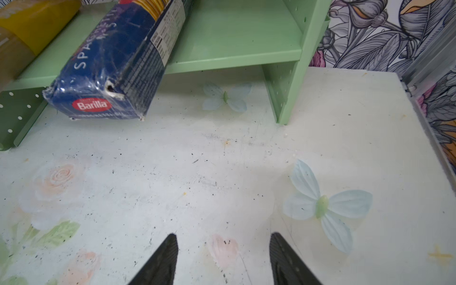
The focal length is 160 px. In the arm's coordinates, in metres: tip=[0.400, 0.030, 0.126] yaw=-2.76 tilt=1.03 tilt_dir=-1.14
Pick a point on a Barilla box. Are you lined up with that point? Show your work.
Barilla box: pixel (106, 82)
Where the gripper would land if lowered straight down: (230, 250)
Gap right in the picture ≈ -0.070 m
Gap up in the picture ≈ 0.082 m
Picture right, in the arm's axes = (cos(yaw), sin(yaw)) = (cos(-2.76), sin(-2.76)) = (-0.928, -0.372)
Picture up, in the arm's axes = (-sin(yaw), cos(yaw)) = (0.372, -0.928)
Move = gap right × picture right + gap up × picture up = -0.070 × (-0.928, -0.372) + 0.082 × (0.372, -0.928) = (0.095, -0.050) m
Goal = tip + move = (0.400, 0.030) + (0.095, -0.050) = (0.495, -0.020) m
Length of the move = √(0.095² + (-0.050)²) = 0.107 m
Lined up (within 0.02 m)? 0.107 ≥ 0.02, so no
